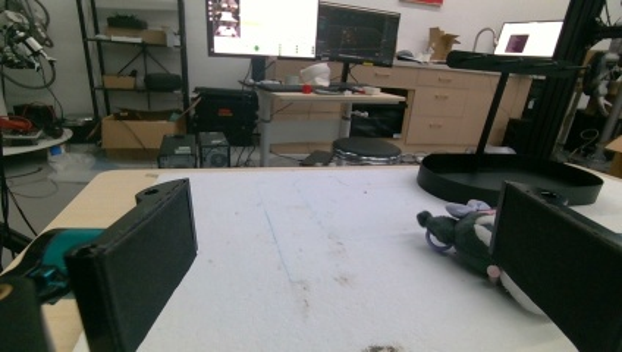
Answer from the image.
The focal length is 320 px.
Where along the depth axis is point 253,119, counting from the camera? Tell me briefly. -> About 2.78 m.
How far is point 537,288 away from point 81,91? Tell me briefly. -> Straight line: 3.34 m.
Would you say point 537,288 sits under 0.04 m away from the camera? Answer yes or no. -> No.
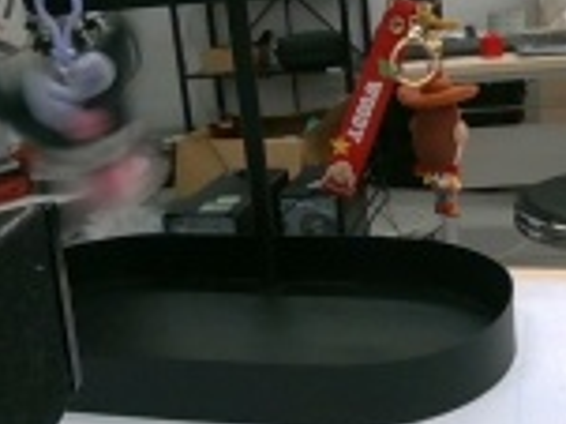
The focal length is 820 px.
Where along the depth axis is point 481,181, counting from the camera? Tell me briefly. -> About 1.96 m.
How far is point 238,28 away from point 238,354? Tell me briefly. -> Straight line: 0.17 m.
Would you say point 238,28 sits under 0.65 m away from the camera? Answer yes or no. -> Yes.
